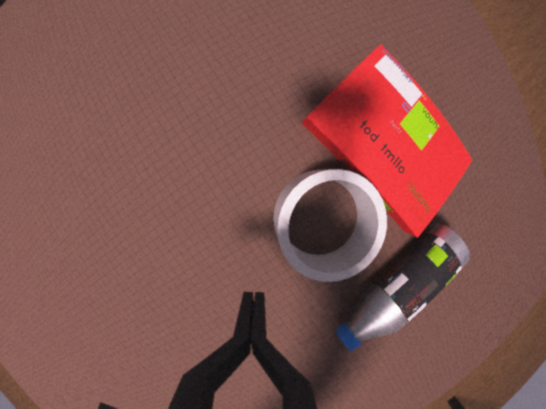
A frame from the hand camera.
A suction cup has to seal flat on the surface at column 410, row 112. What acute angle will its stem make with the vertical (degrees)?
Approximately 0°.
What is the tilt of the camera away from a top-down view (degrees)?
Approximately 8°.
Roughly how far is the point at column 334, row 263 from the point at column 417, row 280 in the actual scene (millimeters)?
Approximately 84 millimetres.
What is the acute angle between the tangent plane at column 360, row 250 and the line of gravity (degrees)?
Approximately 0°.
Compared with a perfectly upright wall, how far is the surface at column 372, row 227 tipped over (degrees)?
Approximately 1°.
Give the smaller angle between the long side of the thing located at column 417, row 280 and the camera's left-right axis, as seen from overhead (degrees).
Approximately 40°.
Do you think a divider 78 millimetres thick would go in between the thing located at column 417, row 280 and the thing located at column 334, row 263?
Nope.
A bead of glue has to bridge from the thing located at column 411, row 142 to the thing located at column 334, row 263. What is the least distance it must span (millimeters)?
Approximately 6 millimetres.
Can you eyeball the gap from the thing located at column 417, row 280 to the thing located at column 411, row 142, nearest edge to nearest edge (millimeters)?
Approximately 11 millimetres.
